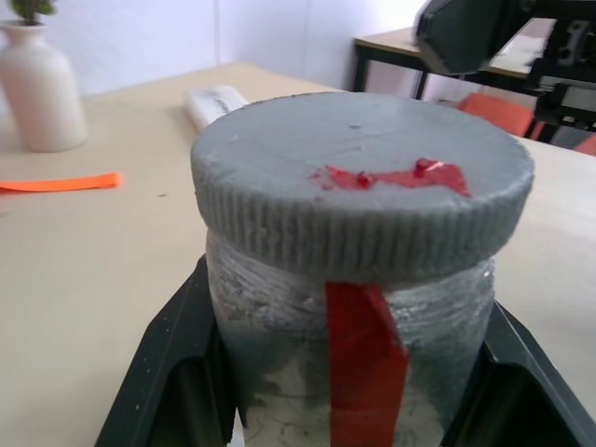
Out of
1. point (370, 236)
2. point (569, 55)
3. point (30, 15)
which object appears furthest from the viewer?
point (30, 15)

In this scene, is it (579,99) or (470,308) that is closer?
(470,308)

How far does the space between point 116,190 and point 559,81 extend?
0.354 m

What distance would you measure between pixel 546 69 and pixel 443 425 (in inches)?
5.74

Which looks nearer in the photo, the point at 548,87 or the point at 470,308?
the point at 470,308

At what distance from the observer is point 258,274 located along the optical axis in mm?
53

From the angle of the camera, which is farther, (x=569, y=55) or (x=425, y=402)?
(x=569, y=55)

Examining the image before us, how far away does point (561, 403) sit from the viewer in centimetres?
5.4

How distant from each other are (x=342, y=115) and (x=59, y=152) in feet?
1.551

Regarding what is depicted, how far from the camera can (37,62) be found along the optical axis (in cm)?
40.4

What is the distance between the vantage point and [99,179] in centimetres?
37.7

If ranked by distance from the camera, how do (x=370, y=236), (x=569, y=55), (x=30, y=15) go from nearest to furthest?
(x=370, y=236) < (x=569, y=55) < (x=30, y=15)

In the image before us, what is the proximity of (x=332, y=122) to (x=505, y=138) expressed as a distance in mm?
29

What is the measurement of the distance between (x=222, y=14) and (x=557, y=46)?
76.7 centimetres

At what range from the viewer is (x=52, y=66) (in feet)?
1.351

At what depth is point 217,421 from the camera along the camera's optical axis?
6.3 centimetres

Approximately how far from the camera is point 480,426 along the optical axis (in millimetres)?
62

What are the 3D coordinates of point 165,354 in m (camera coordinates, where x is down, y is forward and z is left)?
(0.021, 0.058, 0.021)

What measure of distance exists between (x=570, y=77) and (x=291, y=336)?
156 millimetres

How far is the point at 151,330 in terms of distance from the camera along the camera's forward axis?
6.2 centimetres

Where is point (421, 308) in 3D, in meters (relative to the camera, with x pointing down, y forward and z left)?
(0.012, 0.053, -0.018)

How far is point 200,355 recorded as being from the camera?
0.189 feet

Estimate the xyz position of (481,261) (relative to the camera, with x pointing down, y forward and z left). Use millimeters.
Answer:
(6, 54, -27)
